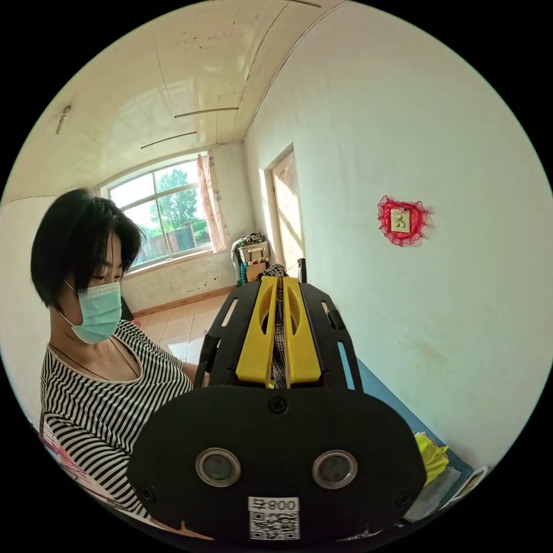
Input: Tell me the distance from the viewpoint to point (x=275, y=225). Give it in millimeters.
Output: 2945mm.
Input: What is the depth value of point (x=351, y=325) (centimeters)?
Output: 148.8cm.
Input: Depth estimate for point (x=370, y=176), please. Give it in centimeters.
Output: 83.7cm.
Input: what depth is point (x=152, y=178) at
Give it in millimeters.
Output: 2884mm.
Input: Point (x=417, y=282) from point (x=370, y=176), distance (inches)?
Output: 28.8in.
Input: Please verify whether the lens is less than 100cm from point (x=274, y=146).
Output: No.
